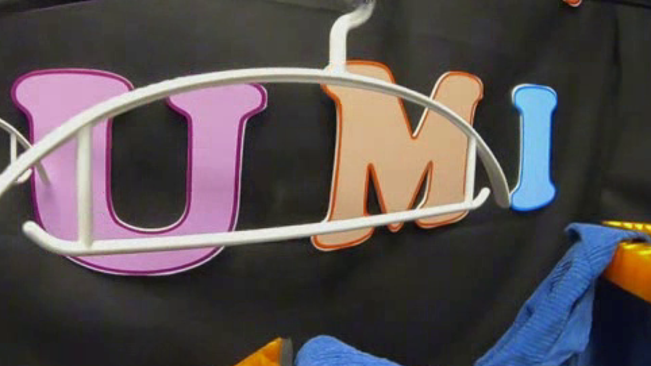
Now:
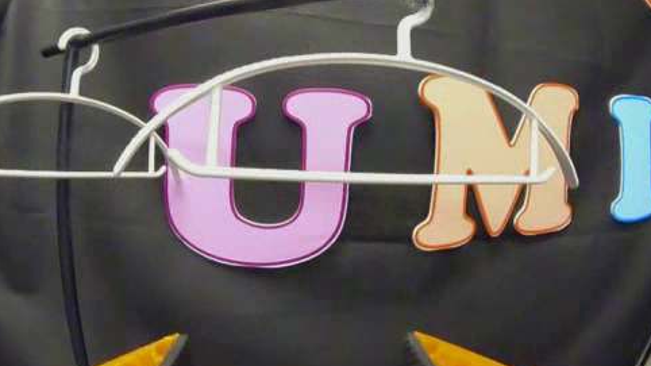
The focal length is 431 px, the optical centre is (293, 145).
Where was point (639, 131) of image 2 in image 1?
[539, 121]
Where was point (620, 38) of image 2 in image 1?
[529, 27]
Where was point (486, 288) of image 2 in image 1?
[385, 283]
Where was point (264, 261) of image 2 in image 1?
[151, 269]
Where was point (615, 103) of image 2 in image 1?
[517, 92]
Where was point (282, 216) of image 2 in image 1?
[168, 219]
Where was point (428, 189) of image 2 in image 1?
[327, 187]
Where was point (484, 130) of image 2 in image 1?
[388, 124]
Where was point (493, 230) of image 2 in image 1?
[393, 225]
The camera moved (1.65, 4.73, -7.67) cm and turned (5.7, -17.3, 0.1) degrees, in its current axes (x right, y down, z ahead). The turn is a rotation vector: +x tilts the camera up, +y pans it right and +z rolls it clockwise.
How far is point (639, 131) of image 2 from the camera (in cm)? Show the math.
Same point in image 1: (539, 121)
Lens distortion: too large to triangulate
Depth by eye ≈ 69.1 cm
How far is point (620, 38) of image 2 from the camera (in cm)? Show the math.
Same point in image 1: (529, 27)
Lens distortion: too large to triangulate
Depth by eye ≈ 69.3 cm
